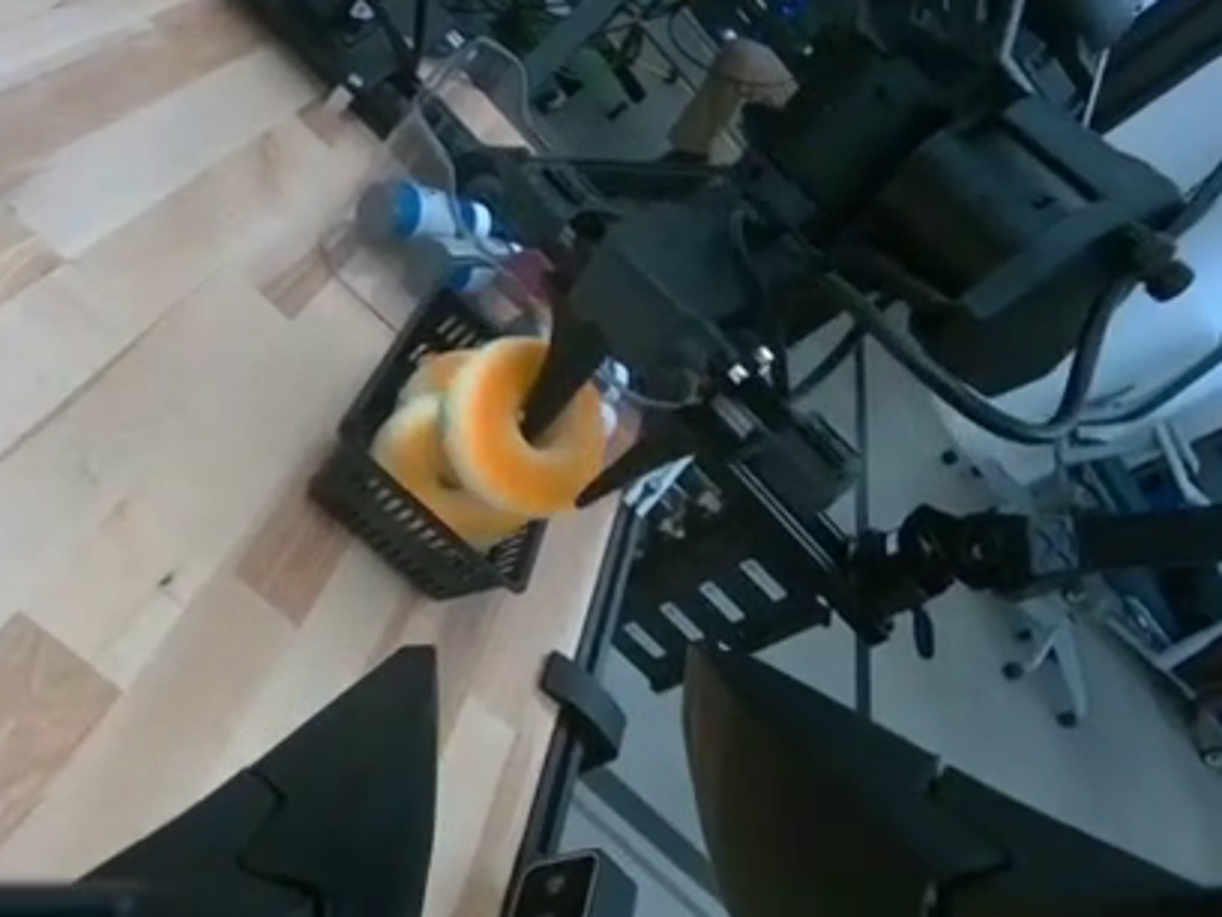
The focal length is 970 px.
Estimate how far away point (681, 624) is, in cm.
82.6
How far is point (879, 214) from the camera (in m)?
0.31
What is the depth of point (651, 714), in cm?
208.6
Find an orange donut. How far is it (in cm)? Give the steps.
Position in the image: (522, 474)
Opposite edges: (460, 369), (581, 490)
Size in pixels = √((581 - 460)² + (490 - 369)²) = 171 px
Physical size ≈ 7.6 cm
Distance from the camera = focal length × physical size / size in pixels = 970 × 7.6 / 171 = 43.1 cm
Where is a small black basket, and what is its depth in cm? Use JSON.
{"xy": [354, 489], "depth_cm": 44.4}
